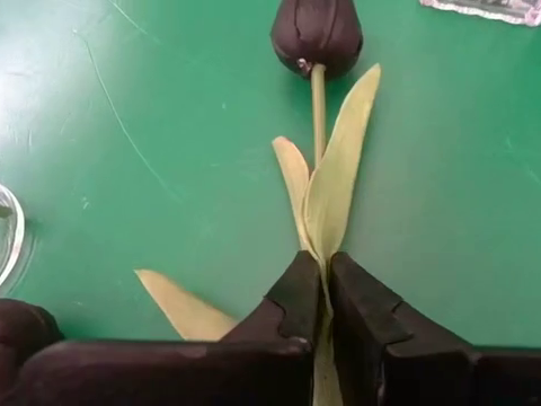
Looking through the camera, the near-black tulip at <318, 35> is about 0.124 meters away.
From the lens, pixel <358, 117> is about 0.132 meters away.
Along the camera's viewing axis, the green table at <502, 203> is 0.120 meters out.
Comparing how far pixel <466, 170> and pixel <71, 159> are from the camera, the nearer is pixel <466, 170>.
The estimated depth of pixel <152, 34> from the camera is 0.181 meters.
Given pixel <20, 167> and pixel <149, 36>, the farther one from the lens is pixel <149, 36>.
